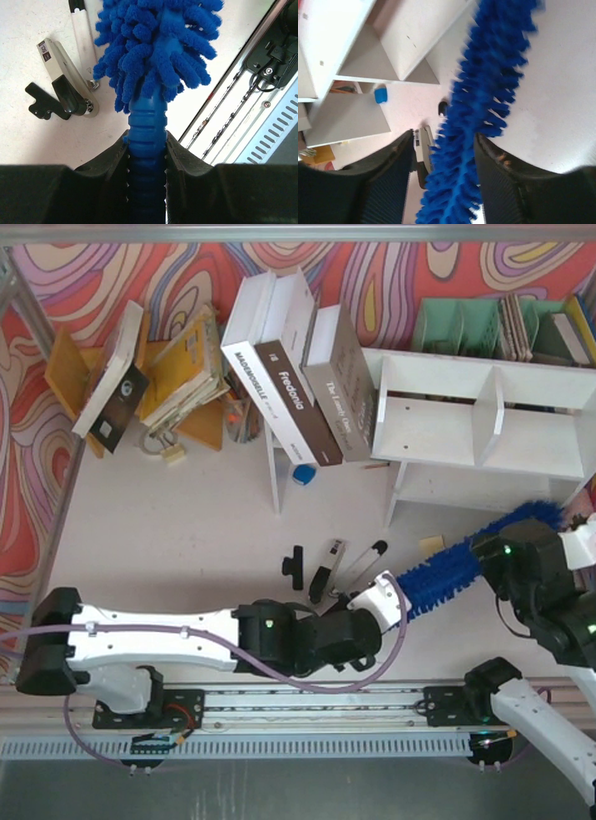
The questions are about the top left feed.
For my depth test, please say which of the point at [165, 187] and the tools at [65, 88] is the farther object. the tools at [65, 88]
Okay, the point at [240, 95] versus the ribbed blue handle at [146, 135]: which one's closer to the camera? the ribbed blue handle at [146, 135]
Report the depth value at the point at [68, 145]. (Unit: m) about 0.343 meters
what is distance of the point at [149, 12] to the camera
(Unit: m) about 0.106 meters
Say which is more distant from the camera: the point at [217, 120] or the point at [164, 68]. the point at [217, 120]
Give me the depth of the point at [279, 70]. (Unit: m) about 0.273 meters
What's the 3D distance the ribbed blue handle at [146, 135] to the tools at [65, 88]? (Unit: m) about 0.214 meters
